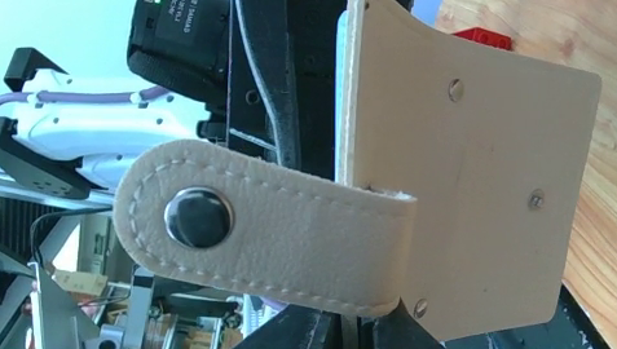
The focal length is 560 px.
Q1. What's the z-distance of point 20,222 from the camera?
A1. Around 33.8 in

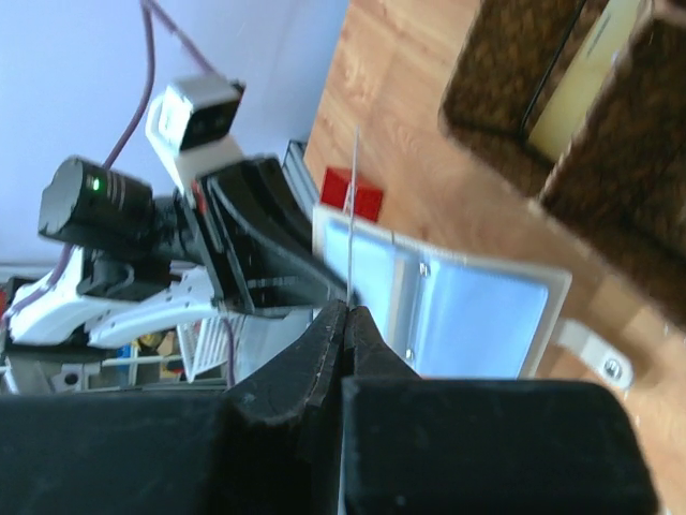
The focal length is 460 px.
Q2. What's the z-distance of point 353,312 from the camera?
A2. Around 5.4 in

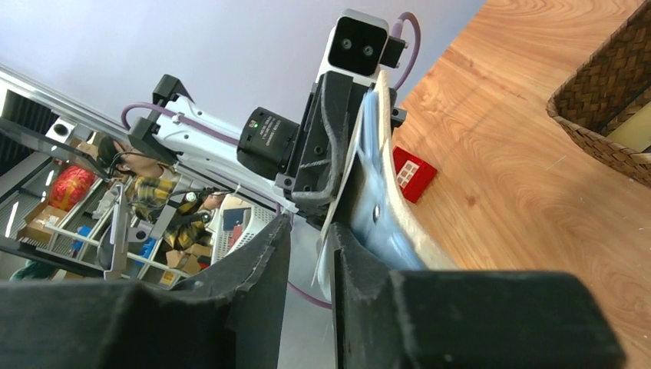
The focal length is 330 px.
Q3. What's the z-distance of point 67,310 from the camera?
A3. Around 1.3 in

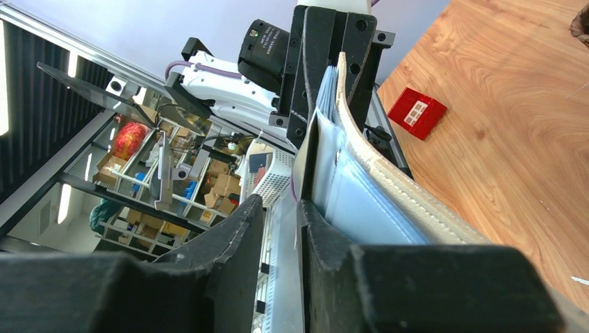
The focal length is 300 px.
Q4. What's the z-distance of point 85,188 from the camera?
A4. Around 160.3 in

